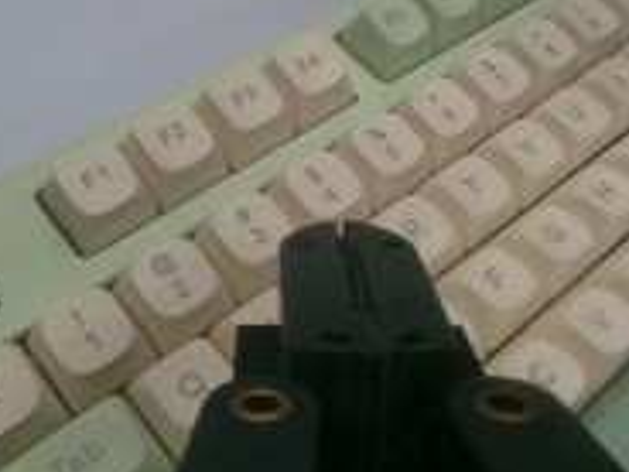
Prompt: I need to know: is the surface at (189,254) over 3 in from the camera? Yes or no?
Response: yes

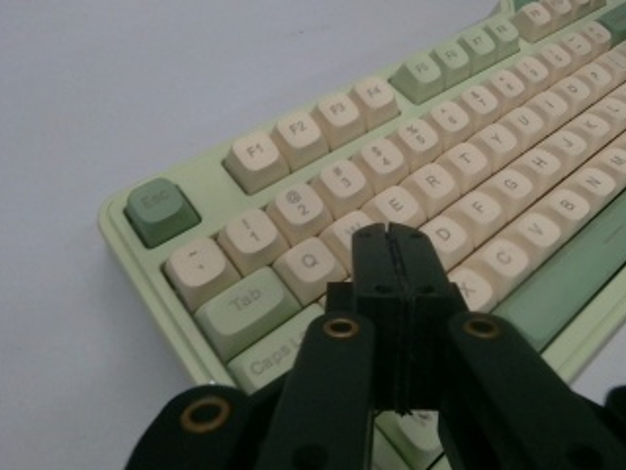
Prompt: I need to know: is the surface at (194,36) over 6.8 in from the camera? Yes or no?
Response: yes

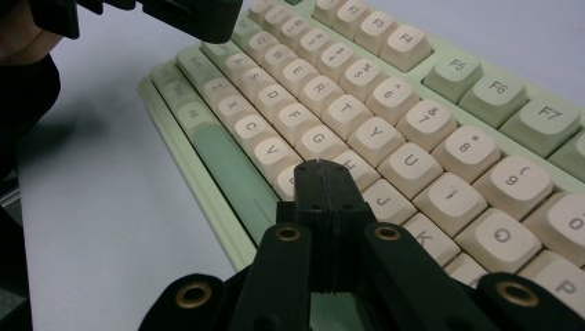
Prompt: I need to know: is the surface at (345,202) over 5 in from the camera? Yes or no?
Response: no

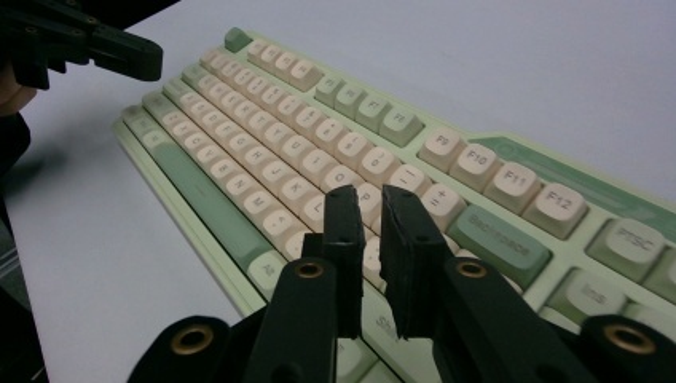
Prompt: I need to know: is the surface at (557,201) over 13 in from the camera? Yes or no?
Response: no

